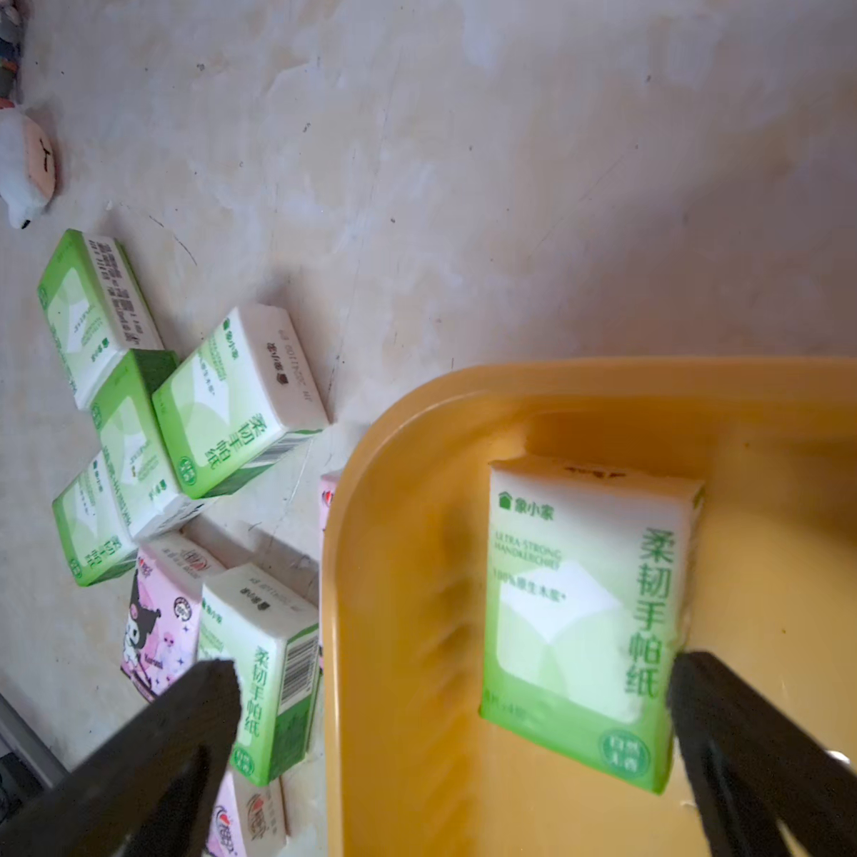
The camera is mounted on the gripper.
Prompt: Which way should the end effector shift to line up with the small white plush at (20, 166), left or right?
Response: Hmm, left.

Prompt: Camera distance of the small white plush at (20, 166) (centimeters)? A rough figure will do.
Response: Around 28 centimeters.

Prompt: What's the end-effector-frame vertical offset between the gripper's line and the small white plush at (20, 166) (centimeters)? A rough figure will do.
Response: Around 9 centimeters up, I think.

